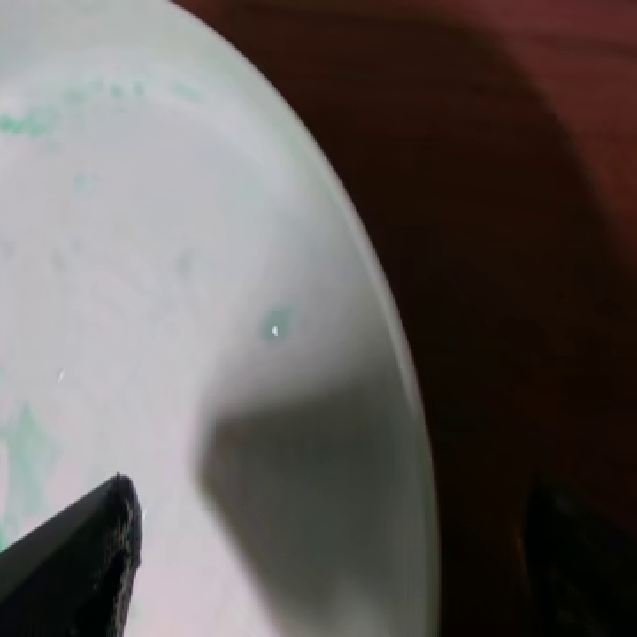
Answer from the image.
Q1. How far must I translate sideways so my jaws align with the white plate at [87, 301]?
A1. Left: 6.1 centimeters

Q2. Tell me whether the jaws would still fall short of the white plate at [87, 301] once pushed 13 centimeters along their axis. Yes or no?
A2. No

